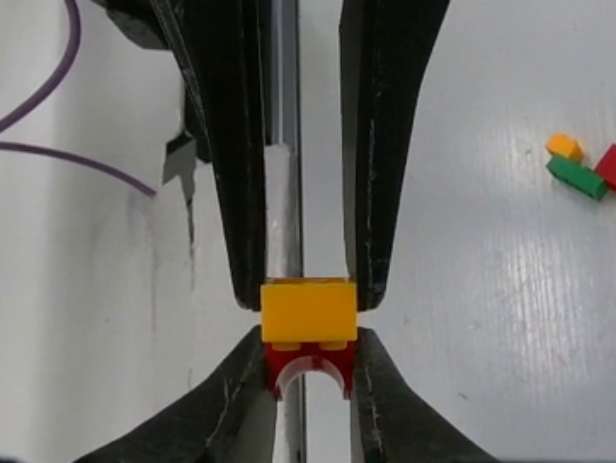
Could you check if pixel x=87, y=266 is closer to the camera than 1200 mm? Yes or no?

yes

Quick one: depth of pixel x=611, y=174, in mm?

347 mm

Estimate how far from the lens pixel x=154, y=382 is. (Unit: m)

0.528 m

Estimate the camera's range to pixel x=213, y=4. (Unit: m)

0.107 m

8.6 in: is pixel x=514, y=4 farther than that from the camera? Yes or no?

yes

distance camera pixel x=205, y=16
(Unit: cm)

10.7 cm

